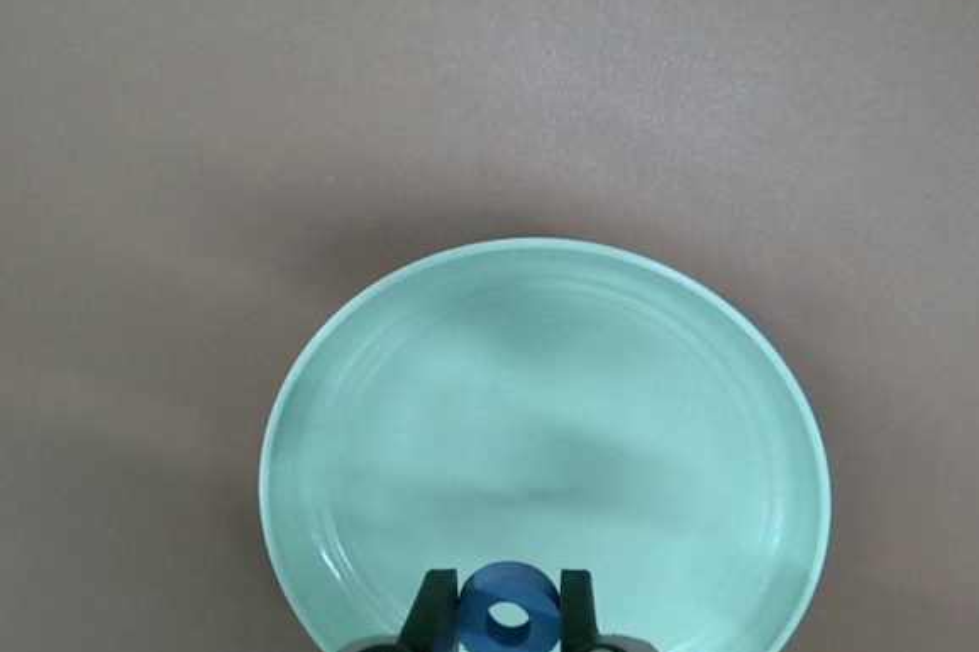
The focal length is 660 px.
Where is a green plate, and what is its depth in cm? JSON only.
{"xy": [551, 403], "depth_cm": 23.8}
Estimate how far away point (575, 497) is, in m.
0.248
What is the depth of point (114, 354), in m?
0.249
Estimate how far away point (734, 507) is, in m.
0.241
